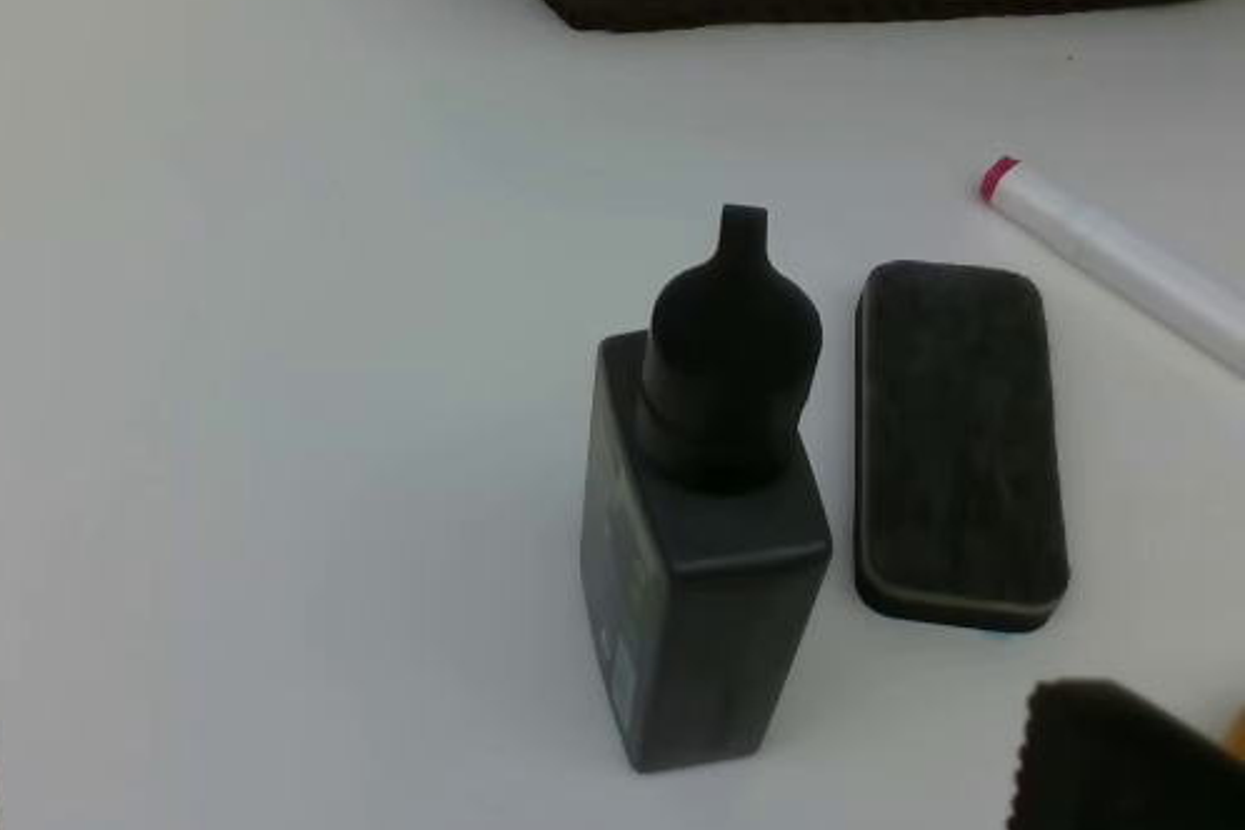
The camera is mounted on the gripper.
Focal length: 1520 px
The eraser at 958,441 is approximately 5 cm in width.
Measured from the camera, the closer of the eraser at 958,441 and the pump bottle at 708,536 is the pump bottle.
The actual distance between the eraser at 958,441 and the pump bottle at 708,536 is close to 14 cm.
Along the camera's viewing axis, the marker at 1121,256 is 46 cm out.
